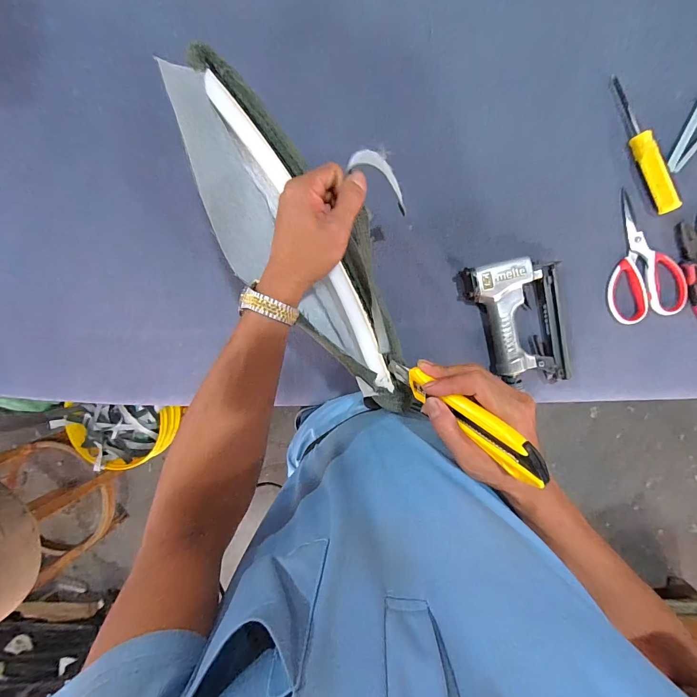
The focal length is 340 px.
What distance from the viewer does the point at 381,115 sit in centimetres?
50.9

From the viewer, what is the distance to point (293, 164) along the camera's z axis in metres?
0.35

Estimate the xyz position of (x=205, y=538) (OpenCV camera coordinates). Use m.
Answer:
(-0.108, 0.144, 0.260)

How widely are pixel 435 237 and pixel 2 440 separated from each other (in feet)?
7.15

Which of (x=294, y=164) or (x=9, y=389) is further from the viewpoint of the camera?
(x=9, y=389)

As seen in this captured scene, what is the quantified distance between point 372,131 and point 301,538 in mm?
536

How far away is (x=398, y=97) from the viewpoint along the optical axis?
505 mm

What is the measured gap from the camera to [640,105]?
1.578ft

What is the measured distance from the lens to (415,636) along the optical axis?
0.17 meters

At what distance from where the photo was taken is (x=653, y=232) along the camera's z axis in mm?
495

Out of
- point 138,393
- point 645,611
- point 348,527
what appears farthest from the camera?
point 138,393

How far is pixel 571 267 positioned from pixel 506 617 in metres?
0.49

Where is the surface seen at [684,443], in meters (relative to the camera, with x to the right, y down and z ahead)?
(1.194, 0.336, 1.216)

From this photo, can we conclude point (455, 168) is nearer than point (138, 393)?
Yes

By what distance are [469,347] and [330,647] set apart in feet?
1.48

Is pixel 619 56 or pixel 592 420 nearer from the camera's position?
pixel 619 56

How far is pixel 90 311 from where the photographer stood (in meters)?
0.61

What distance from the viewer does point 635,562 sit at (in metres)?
1.25

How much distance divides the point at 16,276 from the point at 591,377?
0.99 metres

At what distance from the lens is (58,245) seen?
590mm

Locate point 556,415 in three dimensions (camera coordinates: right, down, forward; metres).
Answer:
(0.784, 0.254, 1.288)

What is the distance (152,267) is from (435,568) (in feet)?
2.00

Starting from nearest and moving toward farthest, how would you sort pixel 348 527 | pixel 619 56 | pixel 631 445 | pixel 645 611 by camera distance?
1. pixel 348 527
2. pixel 645 611
3. pixel 619 56
4. pixel 631 445
